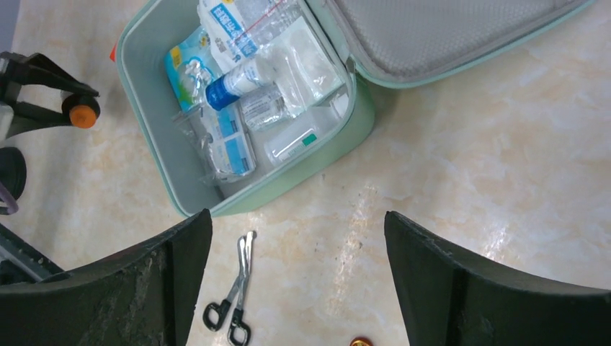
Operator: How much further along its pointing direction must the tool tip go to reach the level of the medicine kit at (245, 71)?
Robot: 21.4 cm.
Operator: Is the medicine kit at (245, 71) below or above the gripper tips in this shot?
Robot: Above.
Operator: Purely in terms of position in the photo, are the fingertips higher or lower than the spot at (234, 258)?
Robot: Higher.
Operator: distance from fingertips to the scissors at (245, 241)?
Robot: 25.8 cm.
